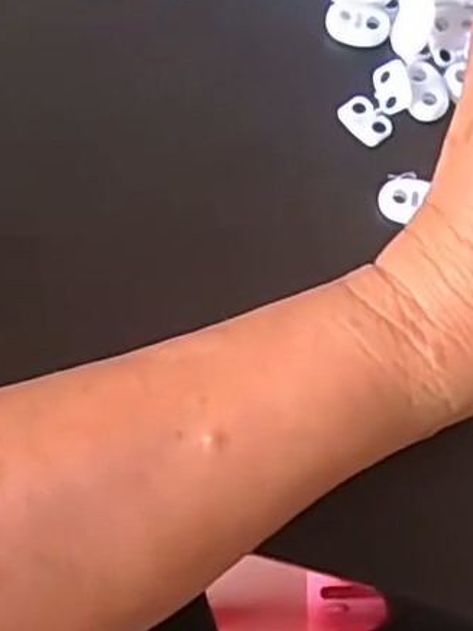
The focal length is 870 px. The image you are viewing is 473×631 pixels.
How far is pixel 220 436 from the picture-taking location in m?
0.201

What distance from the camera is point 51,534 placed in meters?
0.203

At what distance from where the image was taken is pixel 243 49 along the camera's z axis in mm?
358

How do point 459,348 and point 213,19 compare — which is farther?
point 213,19

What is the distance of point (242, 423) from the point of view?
0.201 m

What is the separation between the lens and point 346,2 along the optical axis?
309mm

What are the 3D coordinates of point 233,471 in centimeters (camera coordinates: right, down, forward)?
(-0.1, 3.6, 20.2)

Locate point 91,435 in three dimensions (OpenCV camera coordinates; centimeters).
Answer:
(-3.4, 2.8, 20.7)

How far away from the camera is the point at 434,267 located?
0.199m

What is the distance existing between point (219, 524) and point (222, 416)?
0.086 feet

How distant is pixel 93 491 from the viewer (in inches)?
8.02

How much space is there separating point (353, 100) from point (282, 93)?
0.072 metres

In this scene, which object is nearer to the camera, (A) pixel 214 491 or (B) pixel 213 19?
(A) pixel 214 491

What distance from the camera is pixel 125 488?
0.203 metres

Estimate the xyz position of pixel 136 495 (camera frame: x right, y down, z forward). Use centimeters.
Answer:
(-2.3, 4.1, 20.3)

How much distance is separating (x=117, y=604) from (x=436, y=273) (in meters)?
0.107

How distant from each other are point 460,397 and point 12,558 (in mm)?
109

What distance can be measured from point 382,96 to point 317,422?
147mm

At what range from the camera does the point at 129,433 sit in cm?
20.5

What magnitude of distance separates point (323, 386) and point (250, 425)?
1.9 cm
